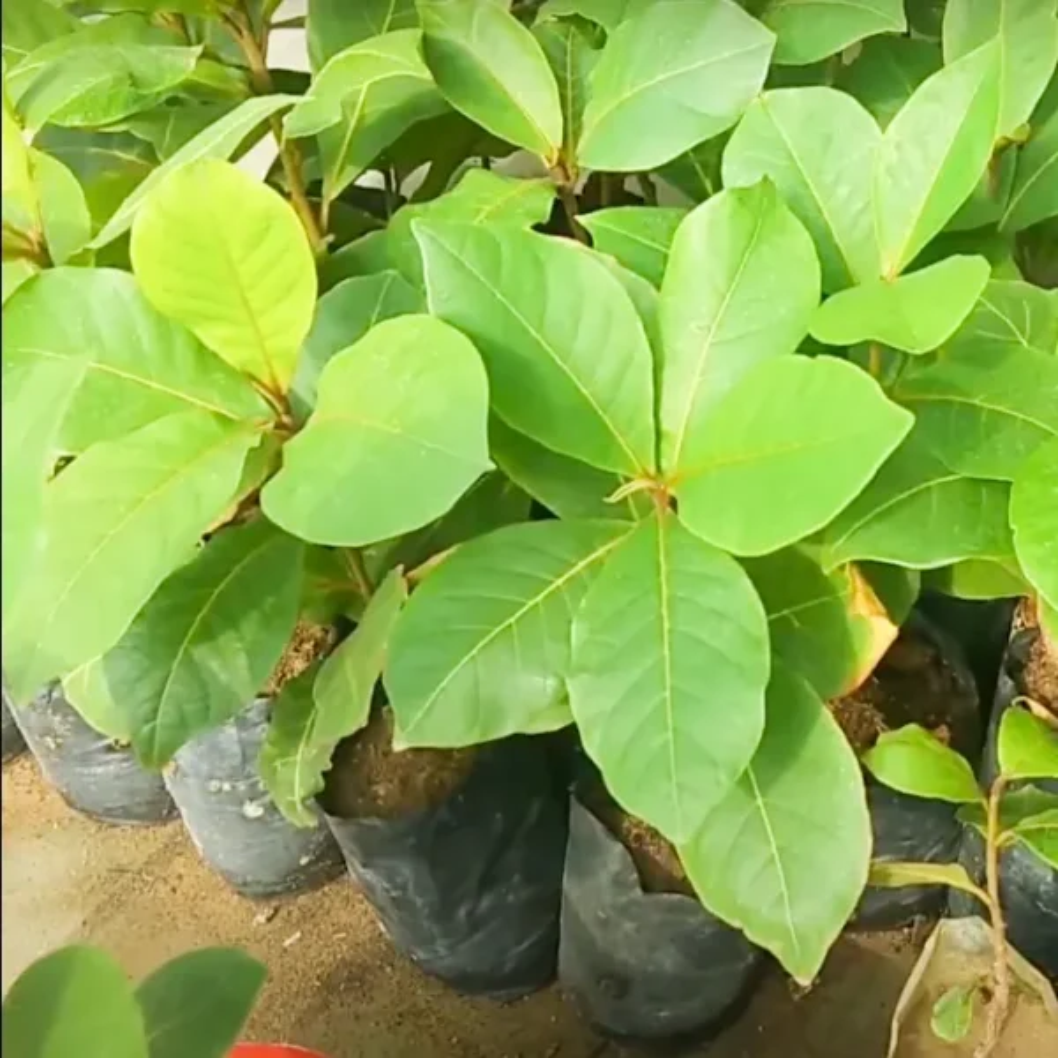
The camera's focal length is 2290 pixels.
> Quick question, how long is the green leaf seen at x=669, y=674?
I'd guess 5.0in.
> When you look at this picture and think about how far things are from the camera, which would you say is nearer, the plastic grow bag seen at x=471, y=873 or the plant stem seen at x=995, y=924?
Pretty sure it's the plant stem.
> What gripper opening do I need for the plant stem seen at x=995, y=924?
That'd be about 0.3in.
> The green leaf seen at x=669, y=674 — how wide is it in reality?
3.1in, roughly.
